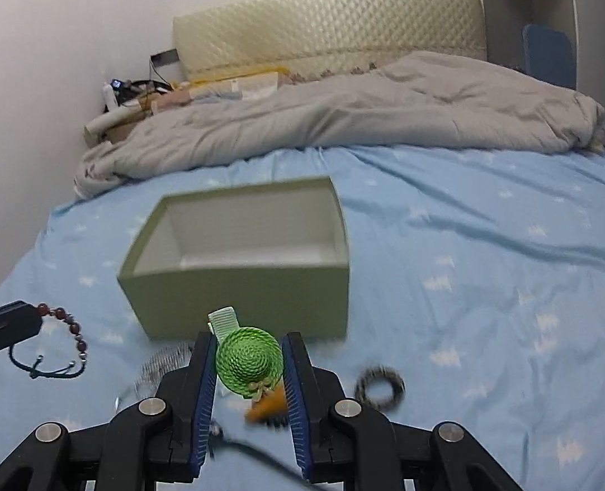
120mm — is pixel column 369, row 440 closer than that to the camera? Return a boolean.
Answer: true
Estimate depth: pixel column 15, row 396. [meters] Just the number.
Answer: 0.303
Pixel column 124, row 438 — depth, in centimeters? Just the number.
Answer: 5.8
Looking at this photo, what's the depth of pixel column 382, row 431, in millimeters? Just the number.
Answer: 68
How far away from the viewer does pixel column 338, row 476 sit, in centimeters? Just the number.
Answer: 6.4
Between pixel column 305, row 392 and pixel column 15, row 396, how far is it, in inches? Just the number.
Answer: 18.1
